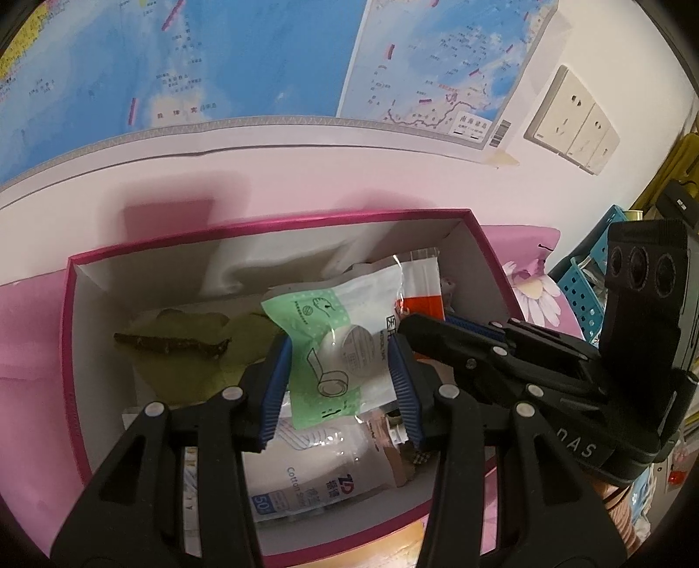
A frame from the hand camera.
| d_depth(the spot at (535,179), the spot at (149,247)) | 117mm |
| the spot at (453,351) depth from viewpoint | 102mm |
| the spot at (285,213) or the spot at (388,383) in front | the spot at (388,383) |
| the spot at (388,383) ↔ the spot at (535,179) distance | 284mm |
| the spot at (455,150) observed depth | 181mm |
